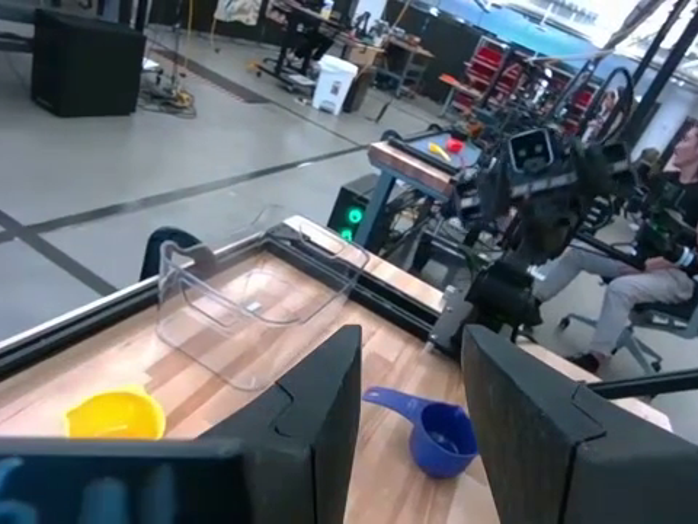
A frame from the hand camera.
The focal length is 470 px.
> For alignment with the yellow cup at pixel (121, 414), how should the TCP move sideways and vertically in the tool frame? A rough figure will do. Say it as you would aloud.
left by twenty-three centimetres / down by twenty centimetres
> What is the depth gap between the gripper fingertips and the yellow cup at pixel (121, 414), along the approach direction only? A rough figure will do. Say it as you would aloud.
twenty-four centimetres
